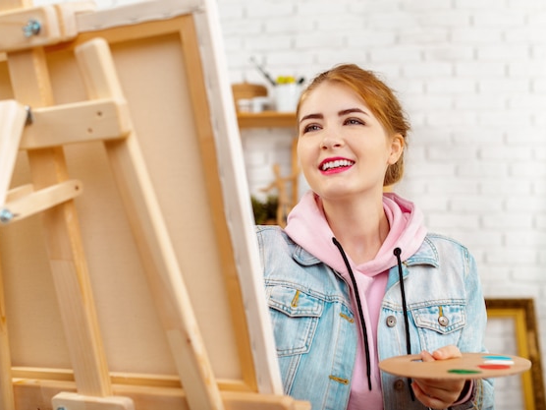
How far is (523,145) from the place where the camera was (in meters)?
3.15

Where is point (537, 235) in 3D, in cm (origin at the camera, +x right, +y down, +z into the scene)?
(134, 15, 316)

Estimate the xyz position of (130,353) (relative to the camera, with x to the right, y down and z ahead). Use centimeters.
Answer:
(-22, 23, 97)

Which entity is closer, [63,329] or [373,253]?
[63,329]

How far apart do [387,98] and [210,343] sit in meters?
0.89

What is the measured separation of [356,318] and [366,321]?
25mm

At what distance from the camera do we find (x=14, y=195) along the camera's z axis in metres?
0.87

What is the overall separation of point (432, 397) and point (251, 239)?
2.16 ft

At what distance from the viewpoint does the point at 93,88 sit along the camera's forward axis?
2.72 ft

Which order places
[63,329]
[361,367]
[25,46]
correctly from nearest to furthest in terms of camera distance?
[25,46] < [63,329] < [361,367]

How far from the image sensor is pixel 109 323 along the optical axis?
0.97 meters

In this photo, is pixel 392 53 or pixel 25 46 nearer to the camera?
pixel 25 46

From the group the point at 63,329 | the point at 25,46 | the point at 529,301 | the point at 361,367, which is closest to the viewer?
the point at 25,46

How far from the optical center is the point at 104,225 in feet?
3.04

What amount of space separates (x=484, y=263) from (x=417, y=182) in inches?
20.9

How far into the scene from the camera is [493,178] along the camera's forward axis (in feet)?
10.4

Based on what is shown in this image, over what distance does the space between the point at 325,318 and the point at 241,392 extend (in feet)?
1.77

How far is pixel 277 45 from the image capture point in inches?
128

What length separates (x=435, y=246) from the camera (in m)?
1.57

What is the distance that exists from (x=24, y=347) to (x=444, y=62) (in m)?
2.67

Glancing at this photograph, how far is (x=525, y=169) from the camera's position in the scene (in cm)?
315

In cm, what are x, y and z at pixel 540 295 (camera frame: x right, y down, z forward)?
(135, 46, 315)

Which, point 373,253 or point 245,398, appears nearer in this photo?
point 245,398
